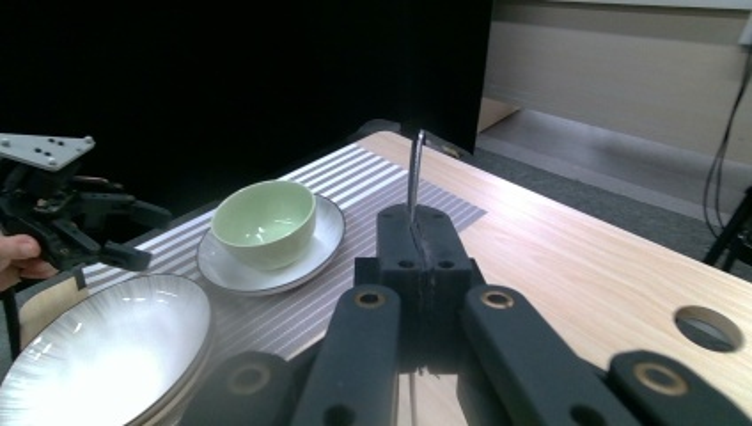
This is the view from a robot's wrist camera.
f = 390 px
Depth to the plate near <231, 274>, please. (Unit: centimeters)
approx. 45.8 centimeters
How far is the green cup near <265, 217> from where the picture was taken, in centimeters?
approx. 49.8 centimeters
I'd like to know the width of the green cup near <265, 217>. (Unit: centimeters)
approx. 11.9 centimeters
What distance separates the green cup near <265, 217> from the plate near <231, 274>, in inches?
approx. 3.3 inches
